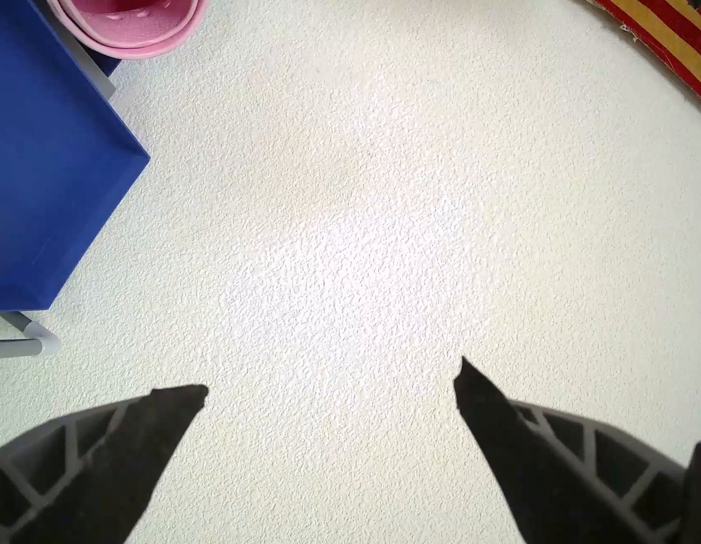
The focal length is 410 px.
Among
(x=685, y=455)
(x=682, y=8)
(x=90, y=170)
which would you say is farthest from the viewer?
(x=682, y=8)

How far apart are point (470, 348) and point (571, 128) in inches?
11.08

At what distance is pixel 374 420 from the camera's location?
37.3 centimetres

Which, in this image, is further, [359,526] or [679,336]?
[679,336]

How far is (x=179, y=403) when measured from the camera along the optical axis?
3.90 inches

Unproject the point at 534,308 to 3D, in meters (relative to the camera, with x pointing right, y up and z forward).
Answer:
(0.188, -0.036, 0.414)

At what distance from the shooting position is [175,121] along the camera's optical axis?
15.34 inches

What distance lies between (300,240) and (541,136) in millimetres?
293

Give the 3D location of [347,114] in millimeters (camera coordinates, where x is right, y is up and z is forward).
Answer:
(-2, 162, 418)

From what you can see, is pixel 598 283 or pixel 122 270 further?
pixel 598 283

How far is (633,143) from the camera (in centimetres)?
46.8

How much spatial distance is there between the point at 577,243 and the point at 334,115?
0.957 feet

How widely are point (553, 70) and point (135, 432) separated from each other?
553 mm

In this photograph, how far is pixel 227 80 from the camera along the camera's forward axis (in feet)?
1.329

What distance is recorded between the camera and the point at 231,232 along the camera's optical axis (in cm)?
38.1

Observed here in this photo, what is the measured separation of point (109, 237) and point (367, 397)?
28.6 cm

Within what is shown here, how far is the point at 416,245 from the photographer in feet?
1.334

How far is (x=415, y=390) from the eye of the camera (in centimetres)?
38.3

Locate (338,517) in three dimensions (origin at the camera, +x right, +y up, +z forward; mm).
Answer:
(-10, -225, 354)

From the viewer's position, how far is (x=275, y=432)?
35.9 centimetres

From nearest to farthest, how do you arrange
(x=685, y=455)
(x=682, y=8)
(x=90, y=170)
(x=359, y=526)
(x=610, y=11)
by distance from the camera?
(x=90, y=170), (x=359, y=526), (x=685, y=455), (x=610, y=11), (x=682, y=8)

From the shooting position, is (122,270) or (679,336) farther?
(679,336)
